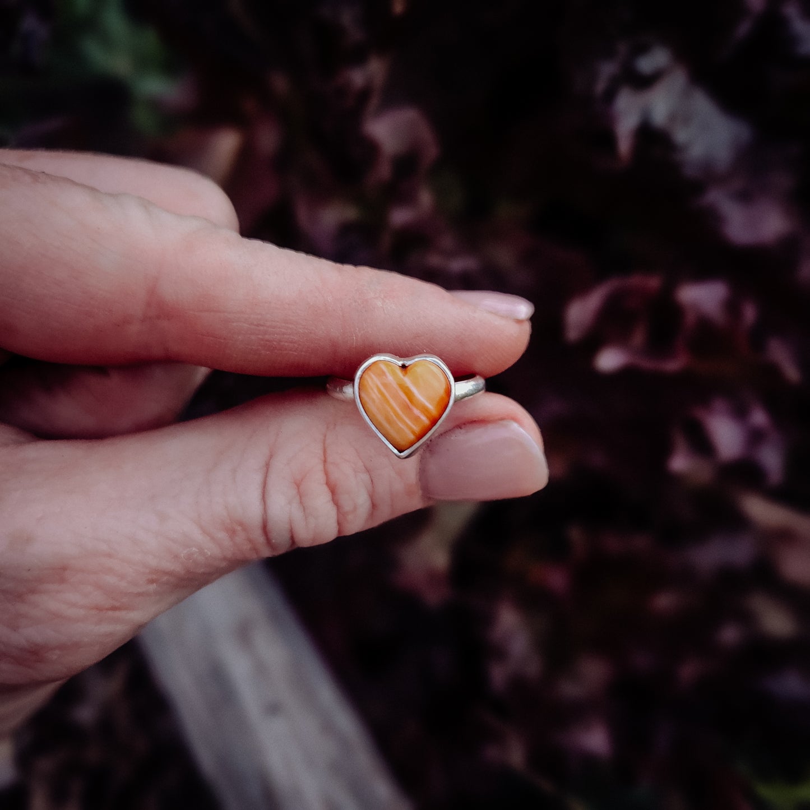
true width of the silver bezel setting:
12 millimetres
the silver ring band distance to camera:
110 millimetres
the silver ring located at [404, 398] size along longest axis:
19 millimetres
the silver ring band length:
20 millimetres
